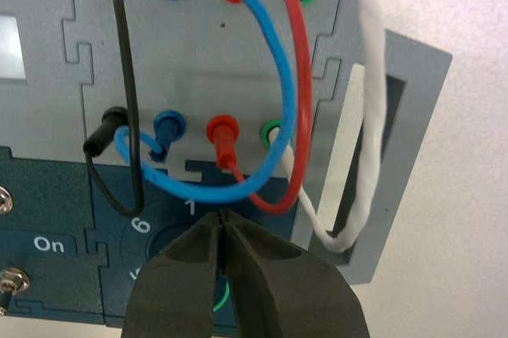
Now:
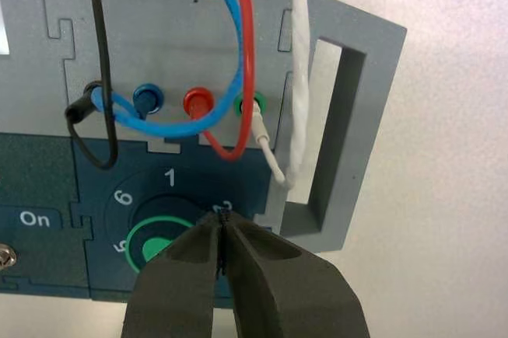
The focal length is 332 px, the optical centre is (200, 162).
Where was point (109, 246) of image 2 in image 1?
[125, 273]
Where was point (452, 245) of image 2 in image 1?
[483, 271]
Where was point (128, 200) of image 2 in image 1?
[146, 227]
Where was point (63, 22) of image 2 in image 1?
[82, 46]
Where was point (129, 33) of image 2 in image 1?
[151, 57]
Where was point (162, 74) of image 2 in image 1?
[185, 100]
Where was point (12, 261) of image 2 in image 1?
[26, 285]
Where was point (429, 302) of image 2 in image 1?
[455, 328]
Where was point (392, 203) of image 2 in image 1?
[419, 226]
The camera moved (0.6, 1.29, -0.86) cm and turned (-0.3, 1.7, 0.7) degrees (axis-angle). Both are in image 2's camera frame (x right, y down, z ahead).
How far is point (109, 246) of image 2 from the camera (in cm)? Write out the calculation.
Match in image 1: (125, 273)
Lens distortion: small
Without the rotation = (125, 273) rotated by (0.3, -1.7, -0.7) degrees = (116, 273)
Shift in y = 273 - 246 = 27 px
Pixels from centre = 273 - 162 = 111 px
Depth = (focal length * move down - pixels from centre * move ahead) / shift = (332 * 1.29 - 111 * (-0.86)) / 27 = (428.28 - (-95.46)) / 27 = 523.74 / 27 = 19.4 cm
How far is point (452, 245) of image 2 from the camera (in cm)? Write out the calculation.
Match in image 1: (483, 271)
Lens distortion: small
Without the rotation = (483, 271) rotated by (0.3, -1.7, -0.7) degrees = (467, 263)
Shift in y = 263 - 245 = 18 px
Pixels from centre = 263 - 162 = 101 px
Depth = (focal length * move down - pixels from centre * move ahead) / shift = (332 * 1.29 - 101 * (-0.86)) / 18 = (428.28 - (-86.86)) / 18 = 515.14 / 18 = 28.6 cm
